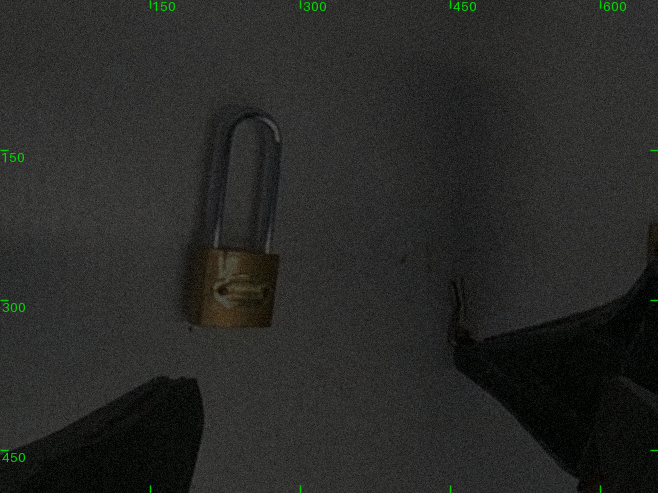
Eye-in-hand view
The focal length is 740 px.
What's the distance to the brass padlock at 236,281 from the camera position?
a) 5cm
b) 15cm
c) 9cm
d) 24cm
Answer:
d
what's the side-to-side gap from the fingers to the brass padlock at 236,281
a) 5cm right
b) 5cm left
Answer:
b
